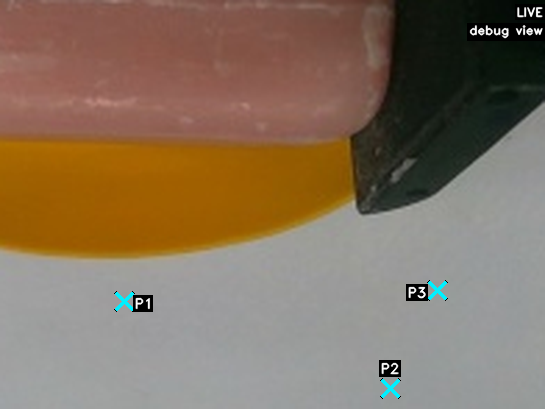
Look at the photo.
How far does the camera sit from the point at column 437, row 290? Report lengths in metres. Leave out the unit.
0.212
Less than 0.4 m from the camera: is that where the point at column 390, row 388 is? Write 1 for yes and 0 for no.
1
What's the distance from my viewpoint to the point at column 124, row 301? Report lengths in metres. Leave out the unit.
0.206
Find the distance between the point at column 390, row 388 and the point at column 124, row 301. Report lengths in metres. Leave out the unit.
0.105
